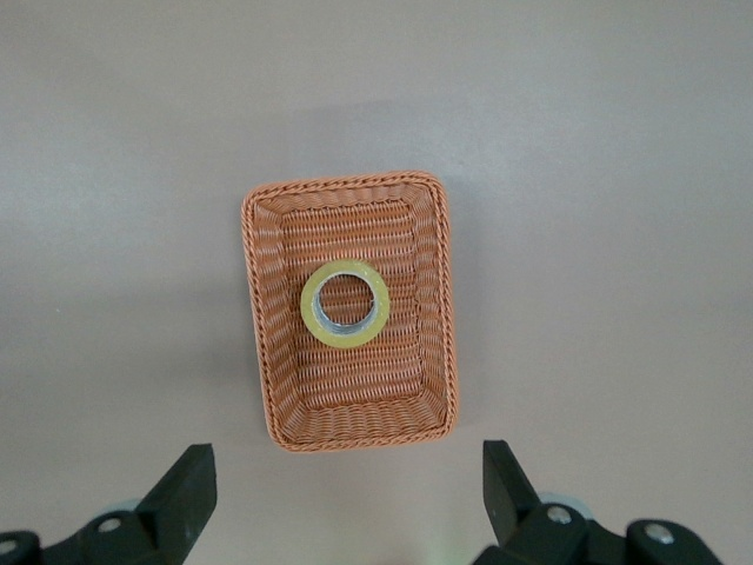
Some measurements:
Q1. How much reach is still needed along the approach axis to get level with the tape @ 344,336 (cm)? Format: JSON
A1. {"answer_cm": 40.6}

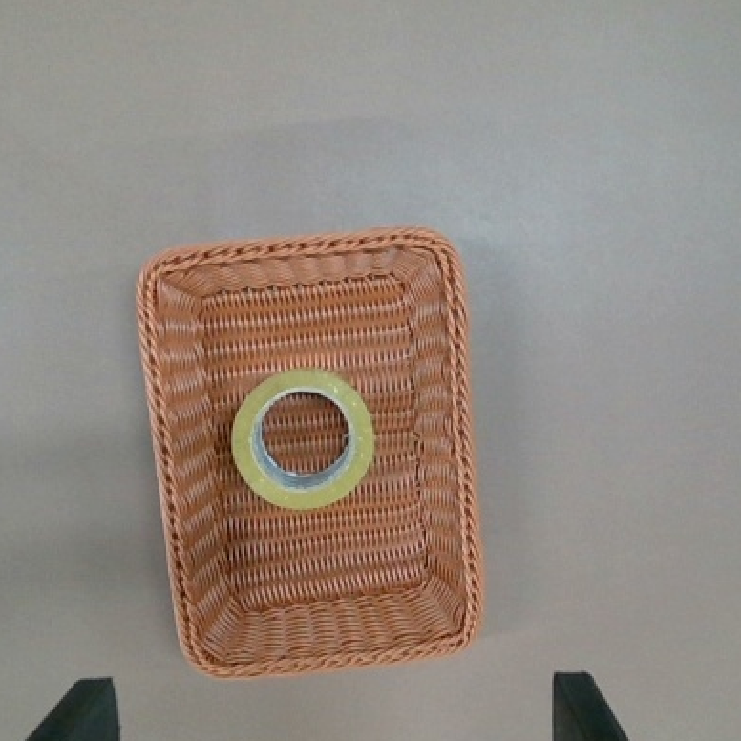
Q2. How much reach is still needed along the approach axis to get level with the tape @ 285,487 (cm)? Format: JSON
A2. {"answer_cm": 41.8}

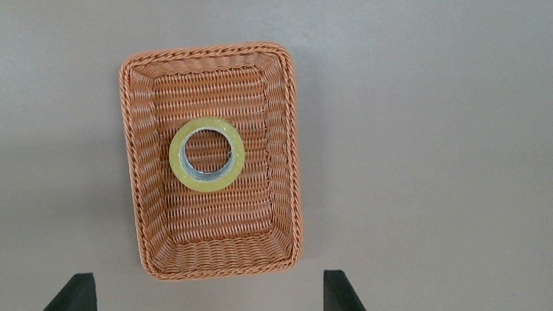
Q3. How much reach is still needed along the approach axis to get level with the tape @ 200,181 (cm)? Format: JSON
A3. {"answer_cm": 40.8}

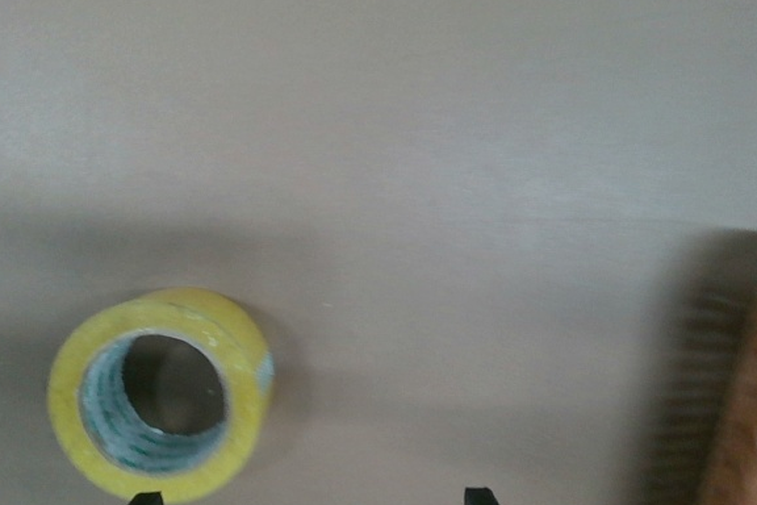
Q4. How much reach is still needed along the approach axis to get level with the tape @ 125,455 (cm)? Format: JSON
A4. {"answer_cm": 10.8}

